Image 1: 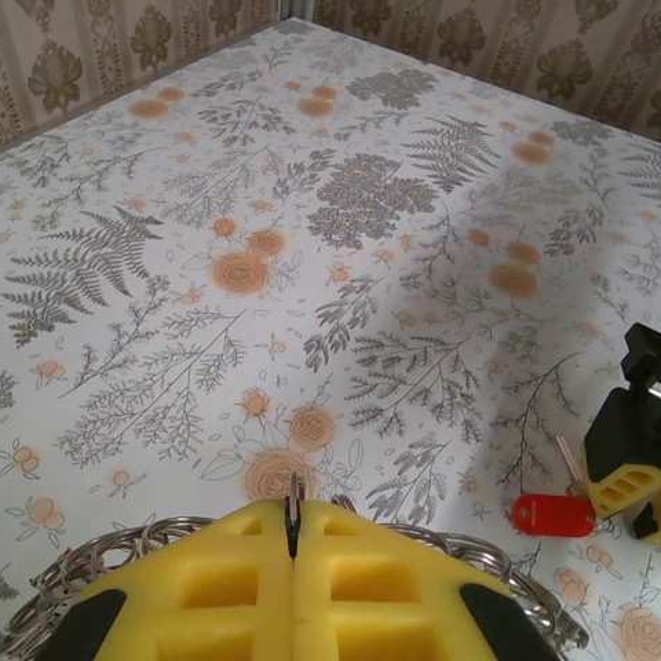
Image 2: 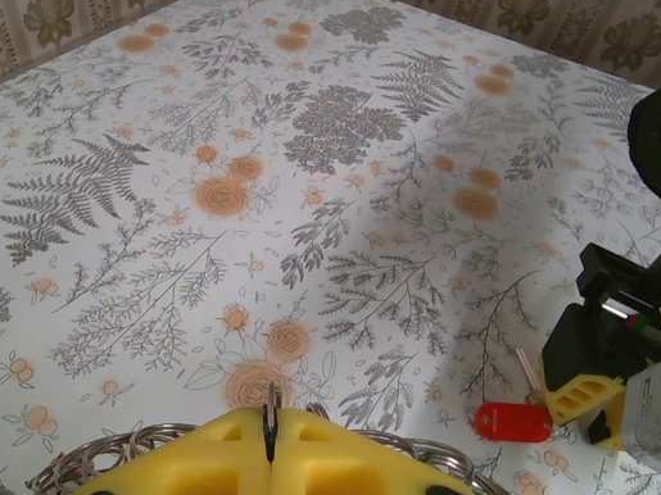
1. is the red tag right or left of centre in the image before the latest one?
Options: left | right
right
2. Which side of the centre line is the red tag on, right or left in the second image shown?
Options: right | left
right
